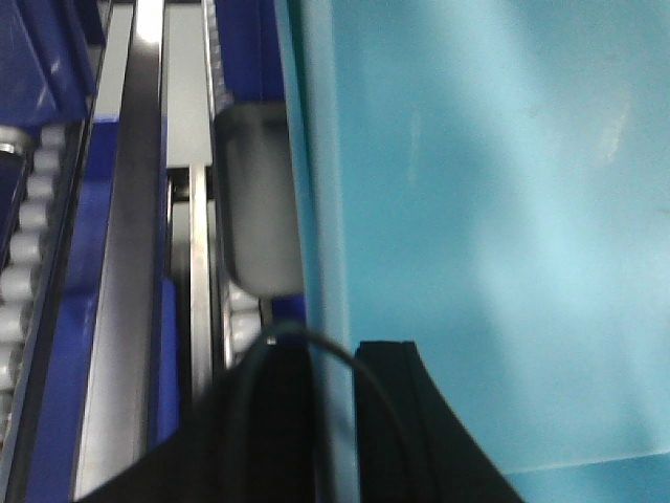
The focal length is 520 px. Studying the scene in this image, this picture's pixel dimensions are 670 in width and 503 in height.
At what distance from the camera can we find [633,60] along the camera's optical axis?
207mm

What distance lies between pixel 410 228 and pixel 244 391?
130mm

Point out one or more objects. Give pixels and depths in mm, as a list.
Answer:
- pale blue bin [492,209]: 202 mm

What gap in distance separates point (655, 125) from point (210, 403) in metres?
0.206

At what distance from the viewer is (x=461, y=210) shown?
20.2 centimetres

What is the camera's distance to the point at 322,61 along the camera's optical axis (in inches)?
5.37

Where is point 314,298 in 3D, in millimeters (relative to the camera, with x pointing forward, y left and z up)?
(129, 2, -17)

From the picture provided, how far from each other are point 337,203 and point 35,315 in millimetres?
353

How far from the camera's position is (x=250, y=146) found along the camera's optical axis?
0.515m

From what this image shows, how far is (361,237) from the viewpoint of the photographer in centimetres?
20.1

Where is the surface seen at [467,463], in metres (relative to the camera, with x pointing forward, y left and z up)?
(0.072, -0.020, -0.032)

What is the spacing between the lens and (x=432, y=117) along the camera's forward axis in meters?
0.207

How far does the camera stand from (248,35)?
1.687ft

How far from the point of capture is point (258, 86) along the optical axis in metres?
0.554

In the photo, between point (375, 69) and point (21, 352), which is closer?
point (375, 69)

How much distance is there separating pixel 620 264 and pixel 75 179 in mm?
454

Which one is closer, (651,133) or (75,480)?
(651,133)

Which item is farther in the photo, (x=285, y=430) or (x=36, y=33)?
(x=36, y=33)
